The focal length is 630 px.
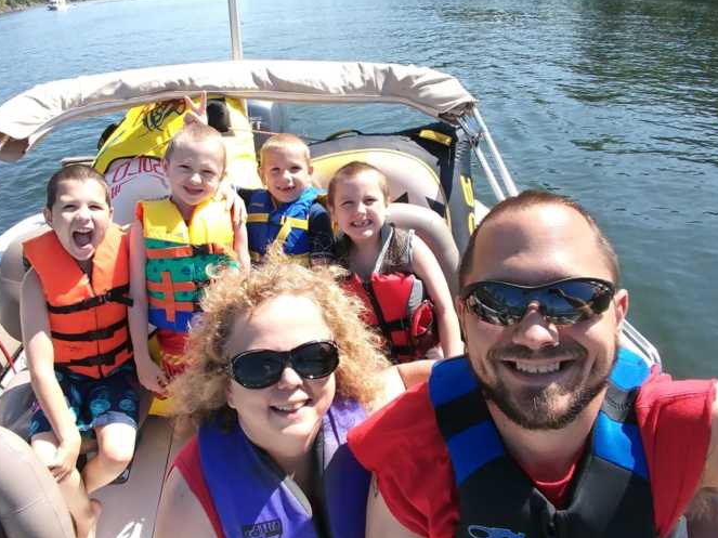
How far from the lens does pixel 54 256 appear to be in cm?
231

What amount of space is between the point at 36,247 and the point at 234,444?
1.27 metres

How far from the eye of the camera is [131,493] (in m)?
2.38

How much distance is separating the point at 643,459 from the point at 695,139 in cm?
1001

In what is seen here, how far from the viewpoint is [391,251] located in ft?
8.45

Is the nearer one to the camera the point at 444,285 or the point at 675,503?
the point at 675,503

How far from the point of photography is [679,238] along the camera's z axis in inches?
277

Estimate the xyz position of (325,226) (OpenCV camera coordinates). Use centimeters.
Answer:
(-15, -18, 276)

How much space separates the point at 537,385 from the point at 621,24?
20074mm

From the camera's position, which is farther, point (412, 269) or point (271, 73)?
point (271, 73)

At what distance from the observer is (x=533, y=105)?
38.2 ft

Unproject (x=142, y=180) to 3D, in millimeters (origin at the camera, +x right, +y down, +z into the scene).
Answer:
(-1132, -464, 3263)

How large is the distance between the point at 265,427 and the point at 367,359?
0.34 m

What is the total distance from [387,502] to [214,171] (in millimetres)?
1611

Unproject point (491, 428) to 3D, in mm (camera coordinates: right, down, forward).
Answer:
(269, 326, 1310)

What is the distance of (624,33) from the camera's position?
1728 cm

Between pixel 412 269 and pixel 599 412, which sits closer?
pixel 599 412

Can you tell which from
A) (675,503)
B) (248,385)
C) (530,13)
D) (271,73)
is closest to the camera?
(675,503)

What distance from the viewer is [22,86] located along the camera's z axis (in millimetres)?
16276

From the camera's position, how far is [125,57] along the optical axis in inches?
755

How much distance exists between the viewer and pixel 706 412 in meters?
1.20

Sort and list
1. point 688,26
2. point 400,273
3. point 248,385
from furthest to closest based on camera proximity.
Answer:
1. point 688,26
2. point 400,273
3. point 248,385

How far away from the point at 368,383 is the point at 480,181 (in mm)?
7200
